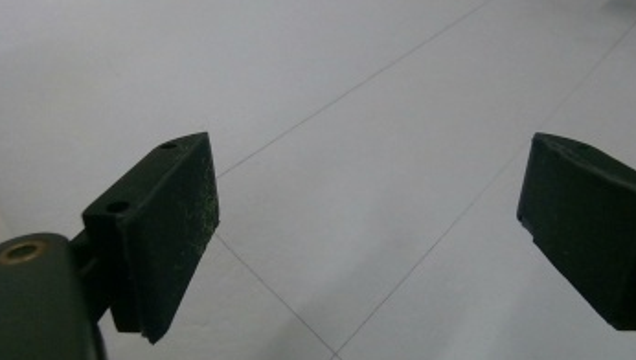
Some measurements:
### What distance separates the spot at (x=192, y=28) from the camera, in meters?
around 0.262 m

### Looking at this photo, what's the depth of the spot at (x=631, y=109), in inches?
around 8.7 in

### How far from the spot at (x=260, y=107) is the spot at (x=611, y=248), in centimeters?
around 17.1 cm

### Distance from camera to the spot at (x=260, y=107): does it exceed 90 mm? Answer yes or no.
yes

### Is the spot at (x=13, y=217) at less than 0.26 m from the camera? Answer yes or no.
yes

